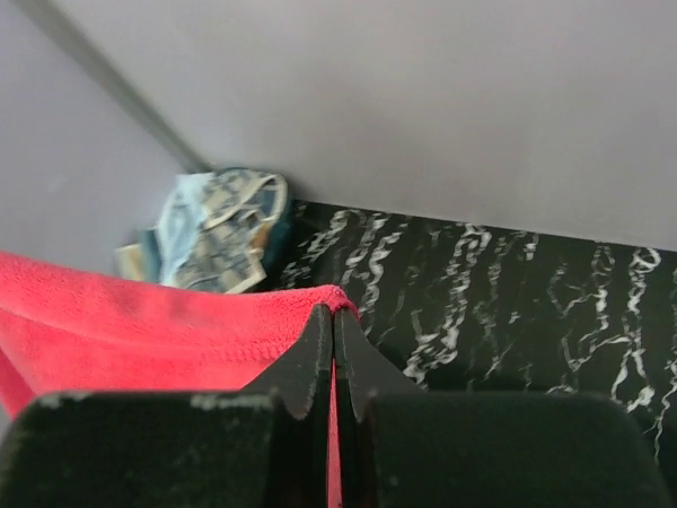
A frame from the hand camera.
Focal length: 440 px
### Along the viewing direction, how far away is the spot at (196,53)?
It's 579mm away.

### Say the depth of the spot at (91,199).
The depth is 730mm.

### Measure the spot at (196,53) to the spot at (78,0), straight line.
Straight line: 174mm.

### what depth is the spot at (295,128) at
Looks like 638mm.

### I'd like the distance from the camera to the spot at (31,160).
Close to 646mm.

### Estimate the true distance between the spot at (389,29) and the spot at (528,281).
Around 361mm.

